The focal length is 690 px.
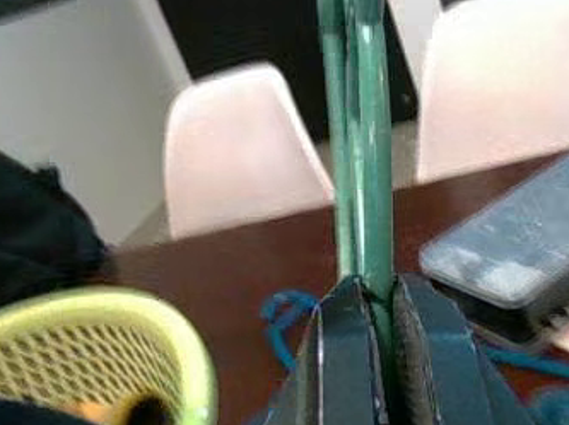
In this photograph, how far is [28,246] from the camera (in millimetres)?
745

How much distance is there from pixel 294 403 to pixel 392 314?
25 millimetres

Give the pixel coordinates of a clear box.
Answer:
(552, 244)

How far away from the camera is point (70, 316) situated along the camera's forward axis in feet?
1.434

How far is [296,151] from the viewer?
1101 millimetres

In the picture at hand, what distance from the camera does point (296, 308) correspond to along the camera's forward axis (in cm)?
55.5

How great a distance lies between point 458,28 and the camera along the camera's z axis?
3.816 feet

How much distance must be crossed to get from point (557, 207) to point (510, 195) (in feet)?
0.182

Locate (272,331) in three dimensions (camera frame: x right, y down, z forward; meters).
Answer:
(-0.009, 0.092, 0.536)

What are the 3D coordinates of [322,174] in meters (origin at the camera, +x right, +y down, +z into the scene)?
(0.060, -0.061, 1.098)

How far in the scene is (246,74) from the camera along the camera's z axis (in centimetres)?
115.7

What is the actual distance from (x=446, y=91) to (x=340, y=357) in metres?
1.107

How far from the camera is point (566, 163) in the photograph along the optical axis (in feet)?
1.830

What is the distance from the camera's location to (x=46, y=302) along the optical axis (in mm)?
445
